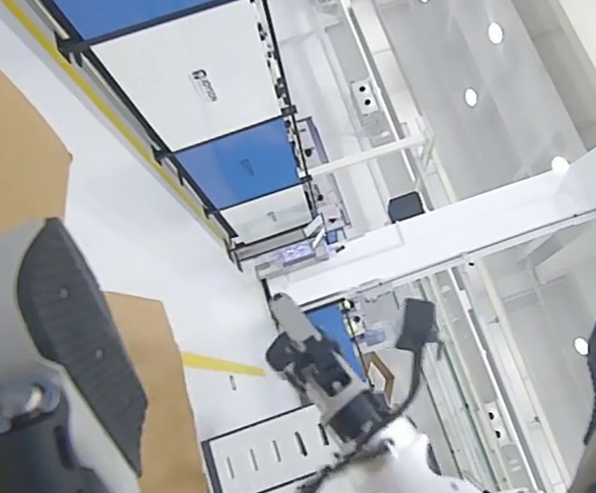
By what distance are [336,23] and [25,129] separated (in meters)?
7.779

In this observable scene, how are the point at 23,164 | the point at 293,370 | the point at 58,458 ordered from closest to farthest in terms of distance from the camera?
1. the point at 58,458
2. the point at 23,164
3. the point at 293,370

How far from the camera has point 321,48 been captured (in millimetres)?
7516

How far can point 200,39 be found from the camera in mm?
3158

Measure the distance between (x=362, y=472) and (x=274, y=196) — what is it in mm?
4824

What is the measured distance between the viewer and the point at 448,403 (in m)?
7.387

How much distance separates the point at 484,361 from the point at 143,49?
6010 millimetres

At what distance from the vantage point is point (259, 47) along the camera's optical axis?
3.357 meters

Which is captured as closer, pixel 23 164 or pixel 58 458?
pixel 58 458

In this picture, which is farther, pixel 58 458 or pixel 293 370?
pixel 293 370

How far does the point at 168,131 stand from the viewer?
386.3cm

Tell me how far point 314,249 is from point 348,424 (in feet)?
18.820

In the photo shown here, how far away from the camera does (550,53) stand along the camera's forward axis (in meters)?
6.007

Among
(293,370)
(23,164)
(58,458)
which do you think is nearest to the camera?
(58,458)

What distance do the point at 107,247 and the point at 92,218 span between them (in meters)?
0.169

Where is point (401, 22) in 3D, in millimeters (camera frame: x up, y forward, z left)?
(3189, 7744, -1466)

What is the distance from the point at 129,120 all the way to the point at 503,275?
5750 mm

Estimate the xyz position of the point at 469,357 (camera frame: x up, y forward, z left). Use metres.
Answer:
(-1.514, 7.462, -2.352)

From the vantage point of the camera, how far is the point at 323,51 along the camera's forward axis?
7510 mm

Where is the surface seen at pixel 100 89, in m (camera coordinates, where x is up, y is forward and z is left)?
(0.899, 3.233, 1.121)

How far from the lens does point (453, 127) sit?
7.401m

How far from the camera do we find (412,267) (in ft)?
20.091
